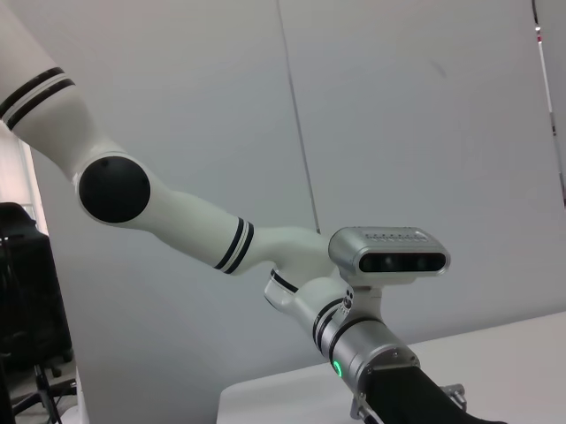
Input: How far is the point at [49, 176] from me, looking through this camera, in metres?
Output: 0.845 meters
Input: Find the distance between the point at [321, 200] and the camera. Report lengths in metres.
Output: 0.884 meters
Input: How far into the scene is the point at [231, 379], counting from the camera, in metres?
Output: 0.886 meters
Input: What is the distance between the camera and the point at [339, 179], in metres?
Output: 0.885 meters
